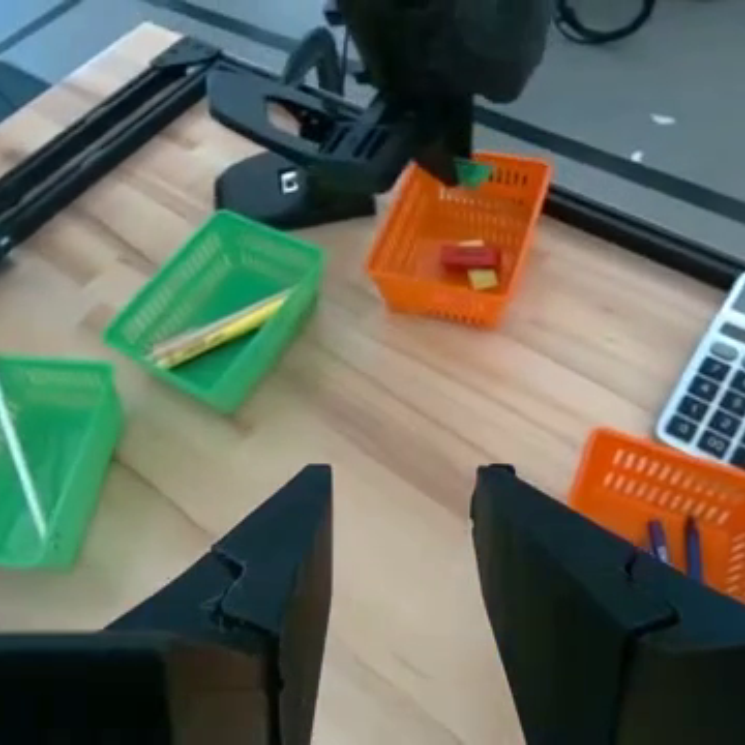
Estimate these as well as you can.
> is it lined up with the green eraser at (x=472, y=172) within 1 inch or not
nope
> Approach-axis distance from fingertips to the green eraser at (x=472, y=172), please. Roughly is fine. Spell it out.
sixteen inches
